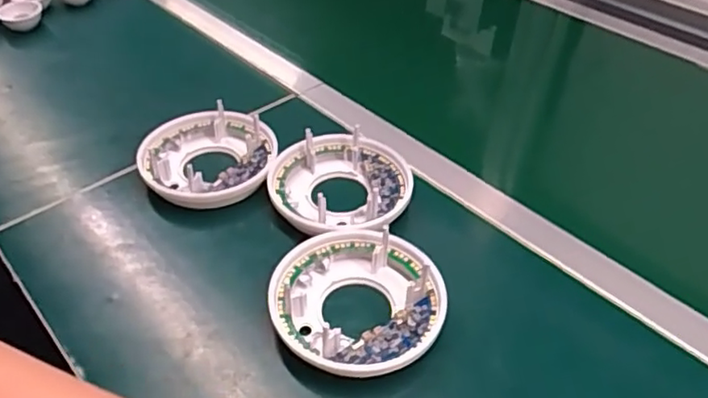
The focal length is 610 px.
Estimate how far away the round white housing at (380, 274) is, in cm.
47.2
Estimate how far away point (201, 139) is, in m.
0.588
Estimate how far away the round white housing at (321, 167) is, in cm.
57.2
